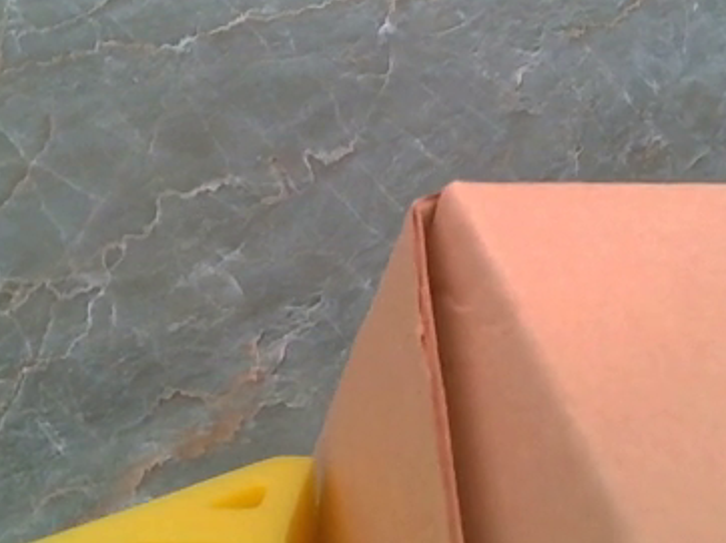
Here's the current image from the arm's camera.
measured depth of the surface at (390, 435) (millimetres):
73
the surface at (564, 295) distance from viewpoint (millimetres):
61
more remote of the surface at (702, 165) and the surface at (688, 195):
surface at (702, 165)
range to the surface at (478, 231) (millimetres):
64
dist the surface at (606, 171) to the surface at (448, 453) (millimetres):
159
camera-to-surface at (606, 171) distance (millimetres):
206
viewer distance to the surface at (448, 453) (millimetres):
64
